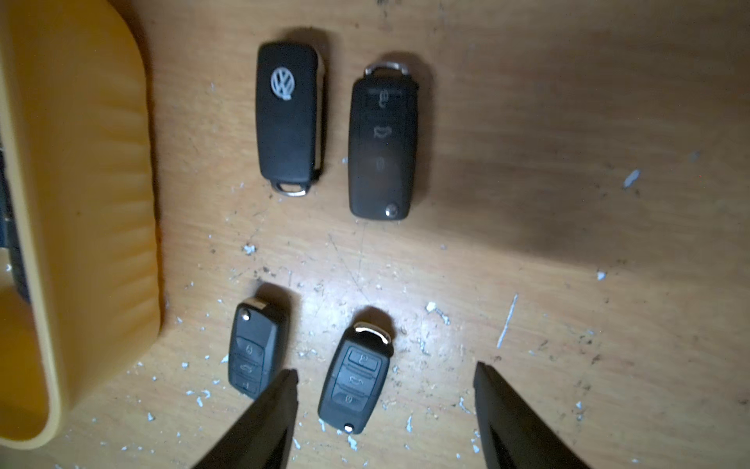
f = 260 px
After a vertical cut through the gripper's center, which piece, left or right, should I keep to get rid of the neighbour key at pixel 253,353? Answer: right
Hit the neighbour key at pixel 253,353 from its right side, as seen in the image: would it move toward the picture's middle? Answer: no
